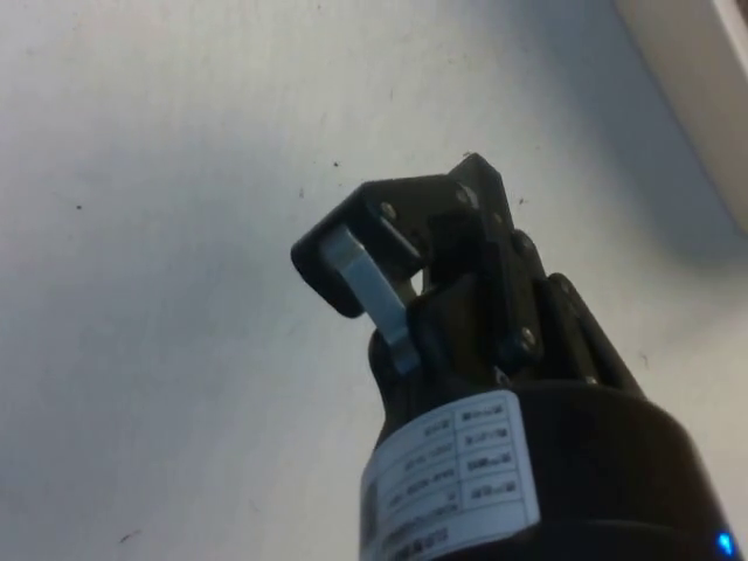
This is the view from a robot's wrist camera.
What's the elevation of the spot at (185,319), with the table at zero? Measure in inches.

~0.0 inches

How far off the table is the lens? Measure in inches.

~15.4 inches

